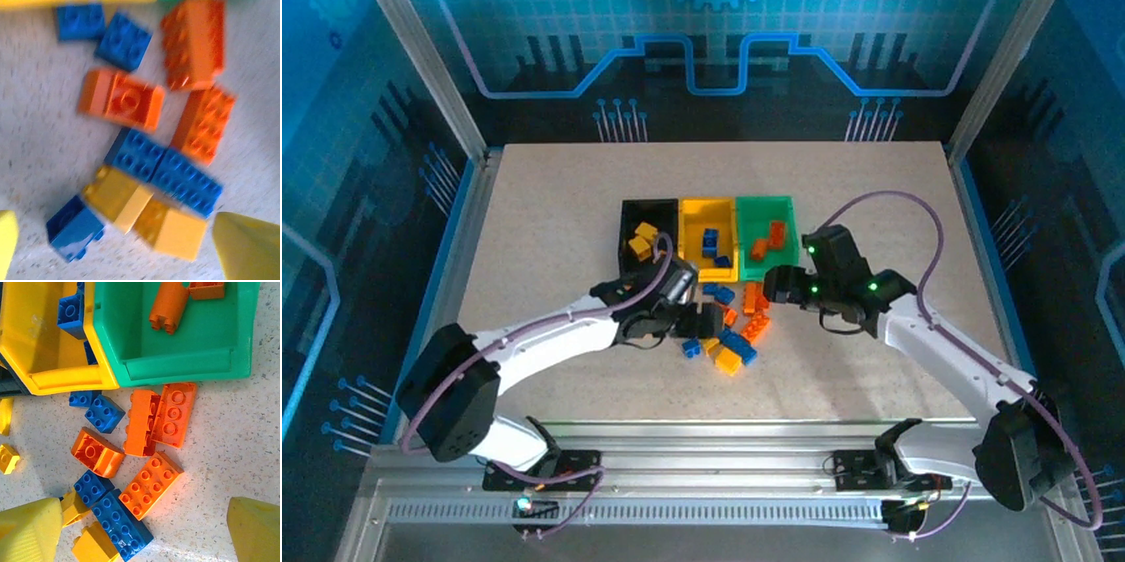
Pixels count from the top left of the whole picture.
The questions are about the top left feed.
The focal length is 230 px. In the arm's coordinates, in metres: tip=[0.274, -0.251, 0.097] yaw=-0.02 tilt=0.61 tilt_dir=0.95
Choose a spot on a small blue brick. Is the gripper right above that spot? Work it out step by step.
Small blue brick: at (73, 227)
Where the gripper would land: (74, 187)
Offset right in the picture: about -0.007 m
Offset up in the picture: about -0.018 m
Picture right, in the arm's axes = (cos(yaw), sin(yaw)) = (cos(-0.02), sin(-0.02)) = (1.000, -0.020)
Picture up, in the arm's axes = (-sin(yaw), cos(yaw)) = (0.020, 1.000)
Move = offset right * picture right + offset up * picture up = -0.007 * (1.000, -0.020) + (-0.018) * (0.020, 1.000) = (-0.007, -0.018) m
New position = tip + move = (0.274, -0.251) + (-0.007, -0.018) = (0.267, -0.269) m
Length of the move = sqrt((-0.007)^2 + (-0.018)^2) = 0.019 m
Lined up (within 0.02 m)? 0.019 < 0.02, so yes
